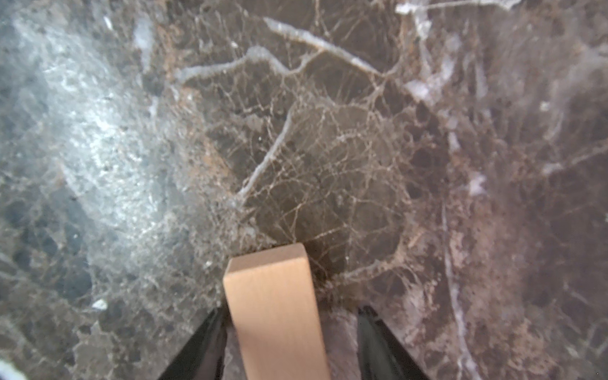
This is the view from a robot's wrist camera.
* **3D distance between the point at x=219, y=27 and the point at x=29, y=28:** 6.0 cm
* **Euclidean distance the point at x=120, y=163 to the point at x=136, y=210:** 1.6 cm
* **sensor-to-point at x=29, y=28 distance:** 7.1 cm
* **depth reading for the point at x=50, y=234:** 8.3 cm
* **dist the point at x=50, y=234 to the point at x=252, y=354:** 8.3 cm
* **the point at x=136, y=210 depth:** 8.5 cm
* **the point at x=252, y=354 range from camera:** 8.7 cm
